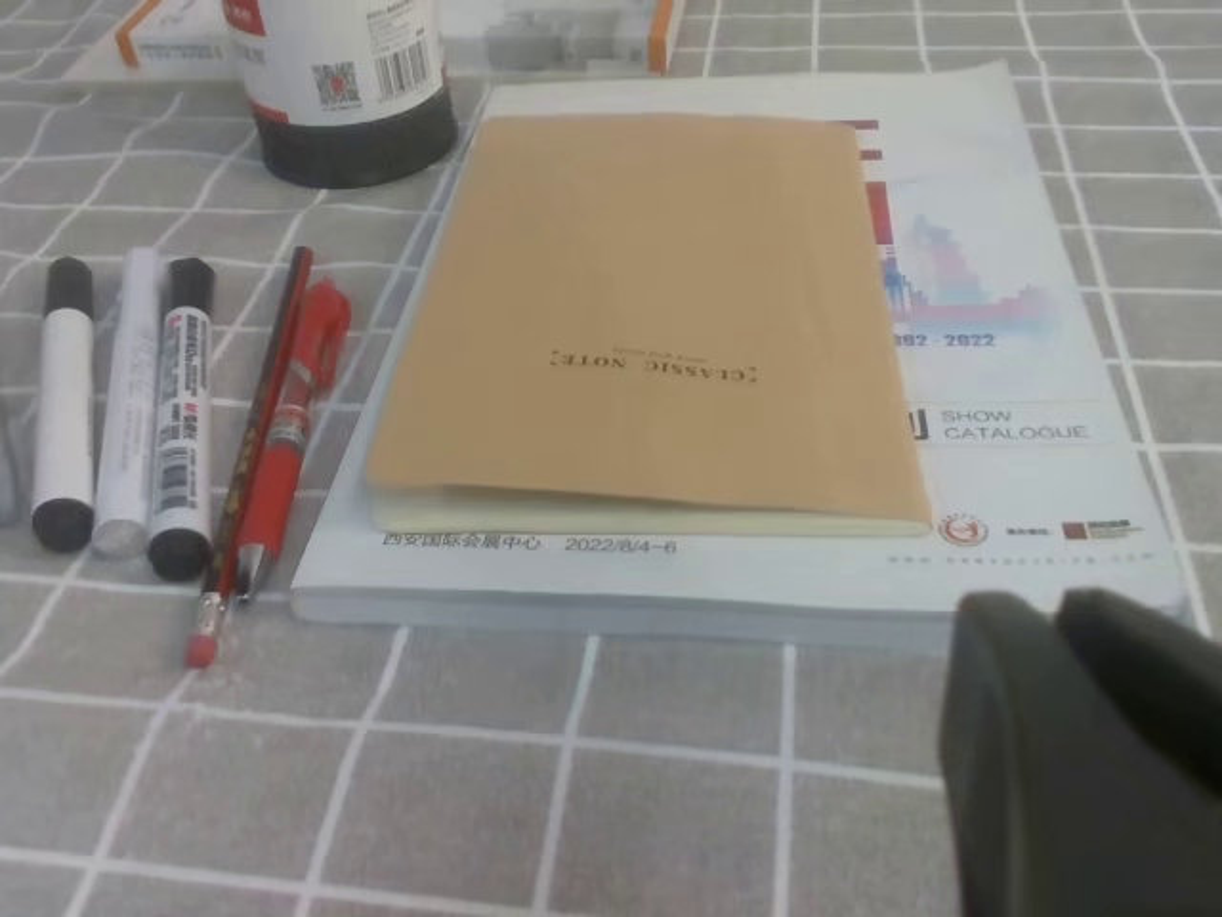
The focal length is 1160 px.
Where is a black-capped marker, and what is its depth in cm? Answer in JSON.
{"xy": [62, 520], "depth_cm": 31.7}
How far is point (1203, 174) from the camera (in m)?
0.420
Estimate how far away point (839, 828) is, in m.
0.239
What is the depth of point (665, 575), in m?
0.278
